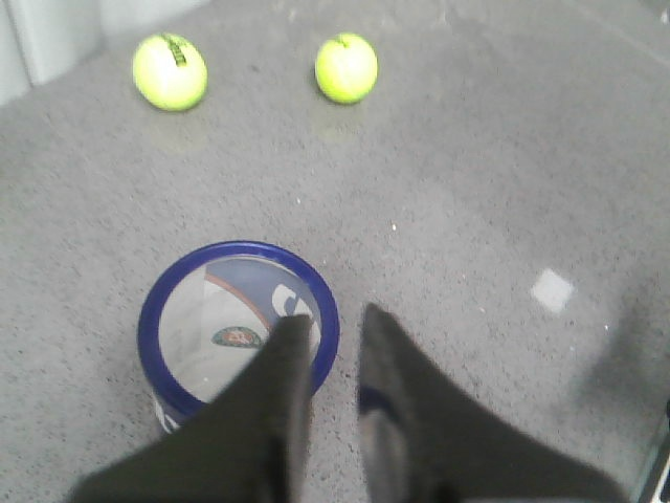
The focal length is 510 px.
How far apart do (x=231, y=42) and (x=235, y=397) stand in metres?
0.577

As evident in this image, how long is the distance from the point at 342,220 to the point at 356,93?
14.5 cm

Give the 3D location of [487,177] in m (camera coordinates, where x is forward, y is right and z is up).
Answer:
(0.566, 0.166, 0.056)

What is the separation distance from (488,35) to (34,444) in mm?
681

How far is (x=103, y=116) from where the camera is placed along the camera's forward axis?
50.7cm

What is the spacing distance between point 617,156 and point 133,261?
55.5 cm

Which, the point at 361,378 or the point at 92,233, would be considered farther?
the point at 92,233

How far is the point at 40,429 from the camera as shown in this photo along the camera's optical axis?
35.6 cm

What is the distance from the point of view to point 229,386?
8.6cm

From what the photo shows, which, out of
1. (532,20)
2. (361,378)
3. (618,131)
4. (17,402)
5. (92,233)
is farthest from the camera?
(532,20)

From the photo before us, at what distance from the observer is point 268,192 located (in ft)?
1.637

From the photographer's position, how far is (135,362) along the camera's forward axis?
39.2 cm

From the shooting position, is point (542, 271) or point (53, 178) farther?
point (542, 271)

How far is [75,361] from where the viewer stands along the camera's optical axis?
1.261 ft

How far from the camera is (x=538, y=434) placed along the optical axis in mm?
425

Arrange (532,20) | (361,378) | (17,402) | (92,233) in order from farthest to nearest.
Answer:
(532,20) → (92,233) → (17,402) → (361,378)

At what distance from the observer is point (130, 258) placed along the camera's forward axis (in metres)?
0.435

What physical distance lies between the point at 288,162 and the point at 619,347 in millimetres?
361

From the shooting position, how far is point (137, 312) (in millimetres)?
413

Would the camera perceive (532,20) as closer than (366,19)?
No

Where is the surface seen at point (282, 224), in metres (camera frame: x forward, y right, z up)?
(0.482, -0.051, 0.003)

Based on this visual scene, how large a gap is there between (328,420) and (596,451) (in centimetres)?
22.5

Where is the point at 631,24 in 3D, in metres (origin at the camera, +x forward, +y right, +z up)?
(0.786, 0.450, 0.309)
